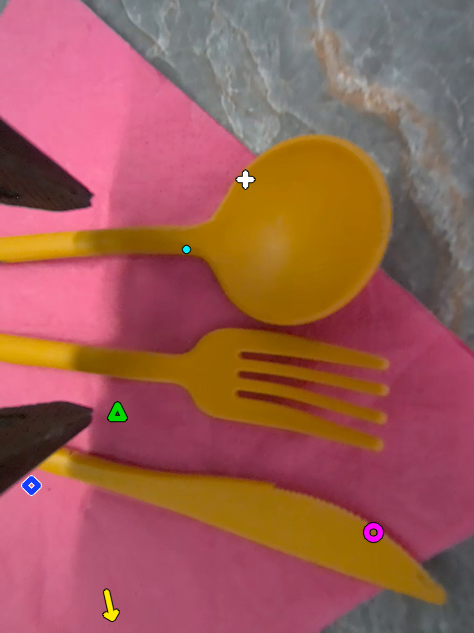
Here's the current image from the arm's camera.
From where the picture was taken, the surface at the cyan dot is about 9.4 centimeters away.
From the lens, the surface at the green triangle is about 10.6 centimeters away.
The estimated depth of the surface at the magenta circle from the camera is 7.5 centimeters.
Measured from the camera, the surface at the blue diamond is 11.8 centimeters away.
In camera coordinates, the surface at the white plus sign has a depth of 8.5 centimeters.
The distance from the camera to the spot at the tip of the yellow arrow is 10.3 centimeters.
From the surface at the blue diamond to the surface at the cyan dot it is 8.6 centimeters.
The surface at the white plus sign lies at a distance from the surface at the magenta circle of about 8.3 centimeters.
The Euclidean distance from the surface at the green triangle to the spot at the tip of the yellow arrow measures 5.5 centimeters.
